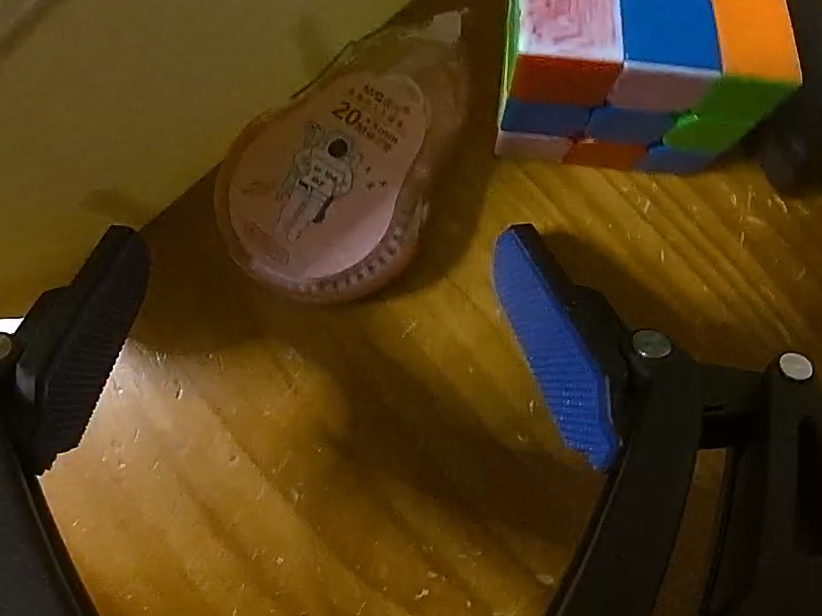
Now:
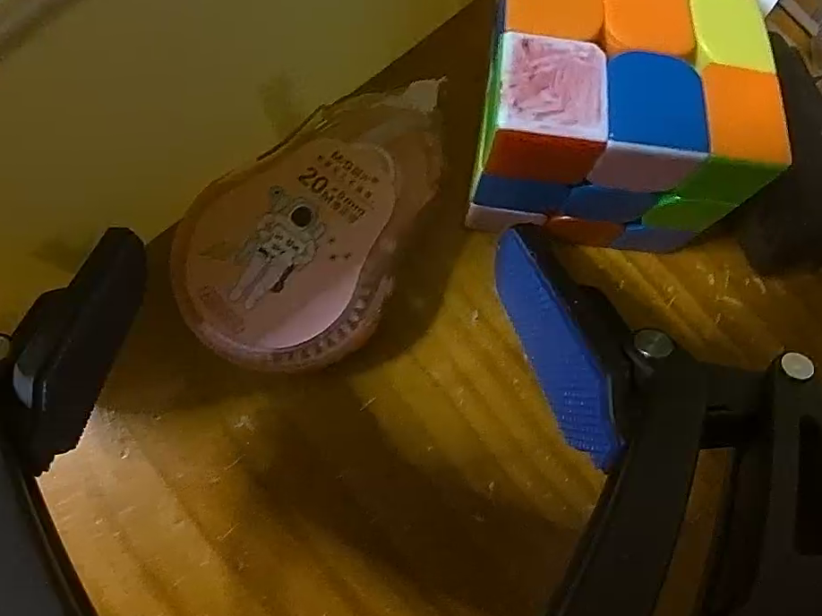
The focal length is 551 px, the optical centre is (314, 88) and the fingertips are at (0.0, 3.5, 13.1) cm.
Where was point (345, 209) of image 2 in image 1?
[379, 139]
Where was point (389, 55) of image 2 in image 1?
out of view
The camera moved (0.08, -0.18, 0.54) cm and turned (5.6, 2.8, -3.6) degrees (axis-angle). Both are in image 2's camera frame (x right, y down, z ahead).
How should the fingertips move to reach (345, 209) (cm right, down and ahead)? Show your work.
In image 1: (379, 139)
Lens distortion: too large to triangulate
Estimated depth ≈ 11.4 cm
Right of the camera = (x − centre x) × depth / focal length = (345 − 314) × 11.4 / 551 = 0.6 cm
Down from the camera = (y − centre y) × depth / focal length = (209 − 88) × 11.4 / 551 = 2.5 cm
From the fingertips = (right, down, depth) − fingertips = (0.6, 2.5, 11.4) − (0.0, 3.5, 13.1) = (0.6, -1.0, -1.7) cm
Between the fingers? maybe
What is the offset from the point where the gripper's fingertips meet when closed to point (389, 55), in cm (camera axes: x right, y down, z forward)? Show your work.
In image 1: out of view, so can't triangulate
Estimated depth ≈ 13.9 cm
Right of the camera = (x − centre x) × depth / focal length = (389 − 314) × 13.9 / 551 = 1.9 cm
Down from the camera = (y − centre y) × depth / focal length = (55 − 88) × 13.9 / 551 = -0.8 cm
From the fingertips = (right, down, depth) − fingertips = (1.9, -0.8, 13.9) − (0.0, 3.5, 13.1) = (1.9, -4.3, 0.8) cm
Between the fingers? no
